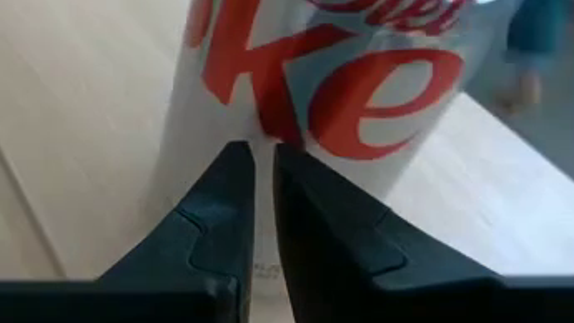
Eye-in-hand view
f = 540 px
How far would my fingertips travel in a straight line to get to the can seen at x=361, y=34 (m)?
It's 0.032 m.
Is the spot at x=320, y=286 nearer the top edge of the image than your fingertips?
No.
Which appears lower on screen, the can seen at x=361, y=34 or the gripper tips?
The gripper tips are lower in the picture.
